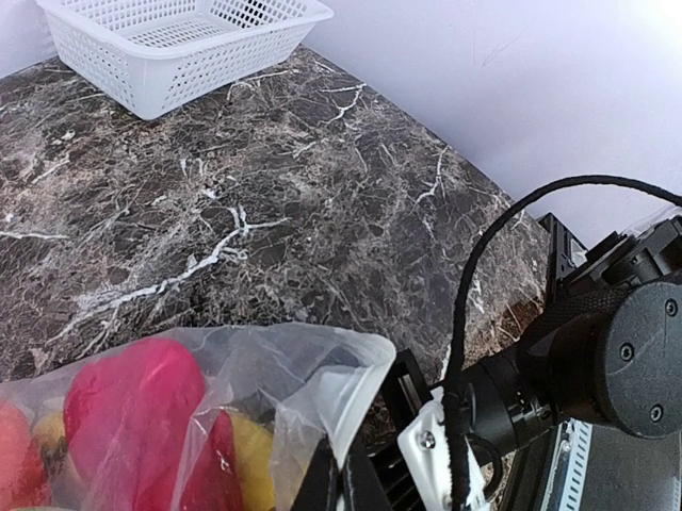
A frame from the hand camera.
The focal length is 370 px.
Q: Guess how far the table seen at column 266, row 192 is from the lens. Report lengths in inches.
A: 13.5 inches.
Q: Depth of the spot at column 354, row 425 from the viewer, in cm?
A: 8.7 centimeters.
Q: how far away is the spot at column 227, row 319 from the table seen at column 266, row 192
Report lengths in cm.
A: 13.8 centimeters.
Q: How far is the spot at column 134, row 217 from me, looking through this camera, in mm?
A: 268 millimeters.
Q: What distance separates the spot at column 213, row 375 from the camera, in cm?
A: 20.9 centimeters.
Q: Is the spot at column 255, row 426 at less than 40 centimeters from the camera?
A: Yep.
